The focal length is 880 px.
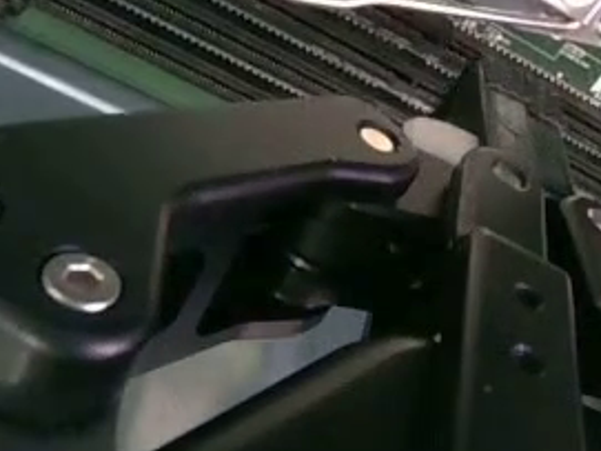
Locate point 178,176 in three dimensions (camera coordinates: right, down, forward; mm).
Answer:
(-12, -5, 92)

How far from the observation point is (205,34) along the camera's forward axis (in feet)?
0.578

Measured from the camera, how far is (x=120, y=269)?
7.9 cm

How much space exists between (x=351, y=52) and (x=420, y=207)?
69mm

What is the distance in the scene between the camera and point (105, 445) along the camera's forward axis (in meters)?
0.077

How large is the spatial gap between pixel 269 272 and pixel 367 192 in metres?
0.016

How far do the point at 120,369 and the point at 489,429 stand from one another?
3.1 cm

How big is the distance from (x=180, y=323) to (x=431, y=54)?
93mm

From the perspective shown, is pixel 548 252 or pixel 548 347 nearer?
pixel 548 347

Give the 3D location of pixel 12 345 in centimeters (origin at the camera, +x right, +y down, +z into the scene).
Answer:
(-2.2, 0.9, 7.2)

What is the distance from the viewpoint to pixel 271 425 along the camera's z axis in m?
0.076

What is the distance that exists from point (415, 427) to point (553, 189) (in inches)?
2.36

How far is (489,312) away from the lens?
8.8cm

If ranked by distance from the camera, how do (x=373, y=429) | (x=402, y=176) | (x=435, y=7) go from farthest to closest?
(x=435, y=7) > (x=402, y=176) > (x=373, y=429)

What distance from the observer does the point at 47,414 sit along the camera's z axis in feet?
0.248

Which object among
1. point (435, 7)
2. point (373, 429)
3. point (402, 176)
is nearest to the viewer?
point (373, 429)

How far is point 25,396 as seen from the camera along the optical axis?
0.243 feet

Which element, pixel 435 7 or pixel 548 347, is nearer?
pixel 548 347

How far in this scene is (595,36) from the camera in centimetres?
16.8

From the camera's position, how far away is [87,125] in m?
0.094

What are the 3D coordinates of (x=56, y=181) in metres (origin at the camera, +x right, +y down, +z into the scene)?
(-0.022, -0.004, 0.085)

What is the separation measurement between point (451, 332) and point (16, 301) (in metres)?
0.040
